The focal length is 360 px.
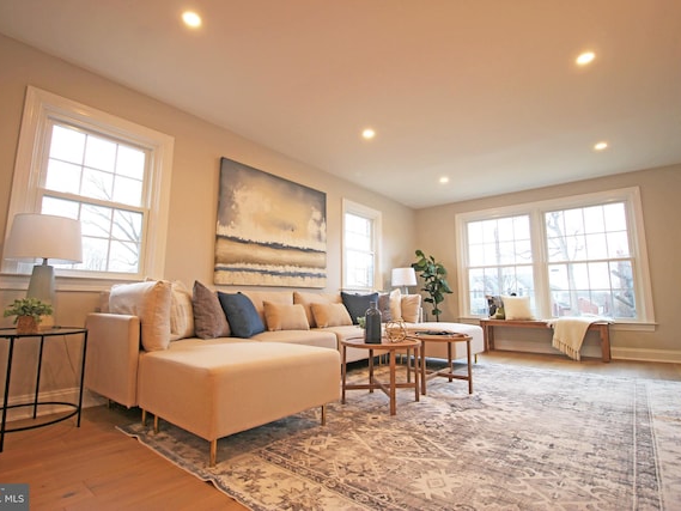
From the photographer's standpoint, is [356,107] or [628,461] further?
[356,107]

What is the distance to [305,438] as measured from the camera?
6.34 ft

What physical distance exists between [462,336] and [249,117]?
2835mm

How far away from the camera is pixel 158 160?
3.11m

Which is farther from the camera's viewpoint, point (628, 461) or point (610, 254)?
point (610, 254)

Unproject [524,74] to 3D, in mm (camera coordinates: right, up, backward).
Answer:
(1457, 1434, -2878)

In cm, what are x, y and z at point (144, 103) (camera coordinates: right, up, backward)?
(-171, 132, -304)

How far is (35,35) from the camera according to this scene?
7.70 feet

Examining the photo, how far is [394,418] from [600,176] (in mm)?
5046

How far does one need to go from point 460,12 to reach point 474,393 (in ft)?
9.02

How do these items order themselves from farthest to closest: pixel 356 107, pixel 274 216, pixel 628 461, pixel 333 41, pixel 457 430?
pixel 274 216 > pixel 356 107 > pixel 333 41 > pixel 457 430 > pixel 628 461

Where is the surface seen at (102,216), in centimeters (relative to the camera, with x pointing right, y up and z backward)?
(-192, 32, -280)

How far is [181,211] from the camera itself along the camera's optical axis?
10.6 ft

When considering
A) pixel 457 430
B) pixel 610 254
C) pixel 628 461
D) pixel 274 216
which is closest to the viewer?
pixel 628 461

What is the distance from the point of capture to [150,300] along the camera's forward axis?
2.08 meters

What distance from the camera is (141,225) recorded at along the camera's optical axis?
3013 millimetres

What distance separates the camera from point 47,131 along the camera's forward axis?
2516mm

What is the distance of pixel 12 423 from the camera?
214 cm

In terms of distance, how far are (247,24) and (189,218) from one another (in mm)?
1713

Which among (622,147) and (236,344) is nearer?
(236,344)

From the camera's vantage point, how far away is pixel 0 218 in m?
2.25

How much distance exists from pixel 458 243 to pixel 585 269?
1910 mm

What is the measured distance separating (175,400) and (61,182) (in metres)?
1.98
